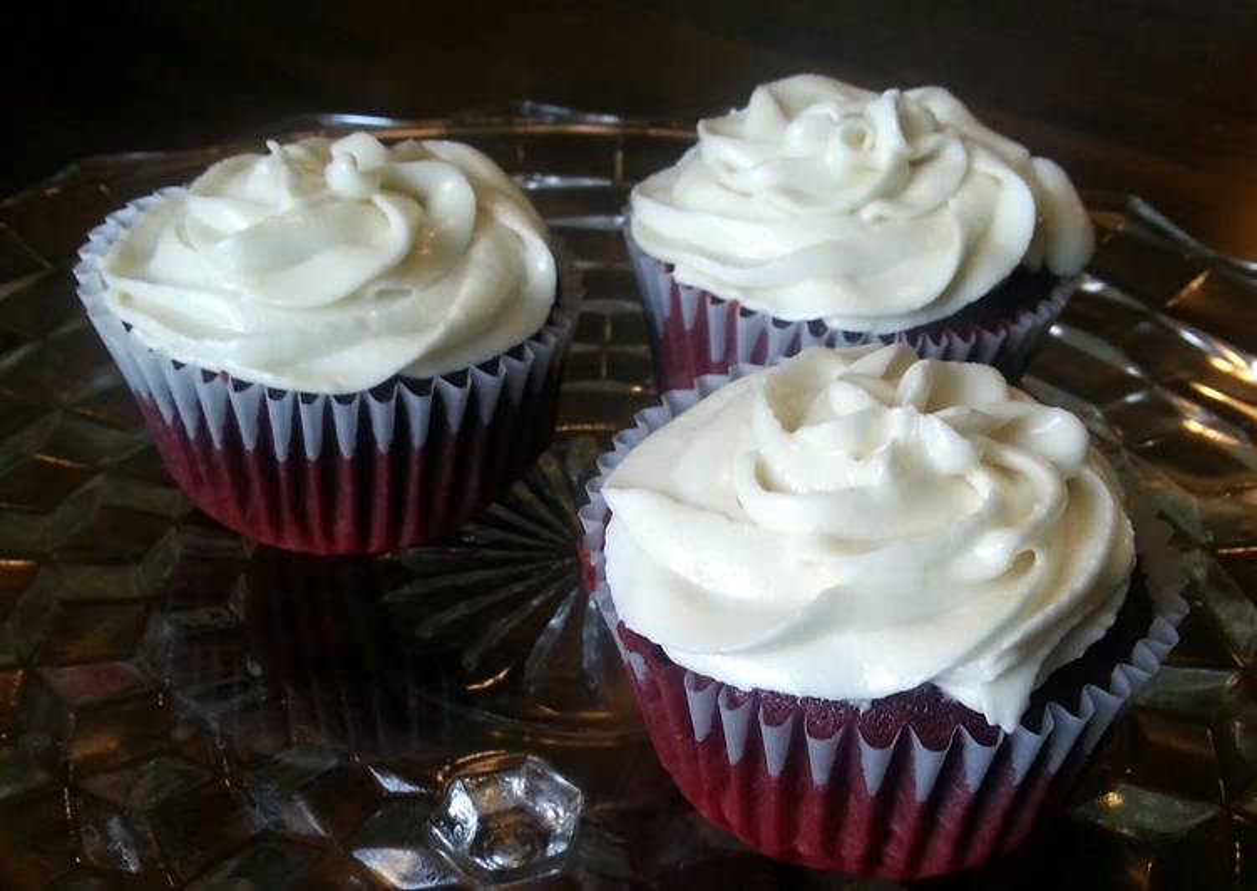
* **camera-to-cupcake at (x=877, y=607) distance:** 25cm
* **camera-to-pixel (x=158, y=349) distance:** 30cm
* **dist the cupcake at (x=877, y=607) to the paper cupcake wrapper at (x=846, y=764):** 2cm
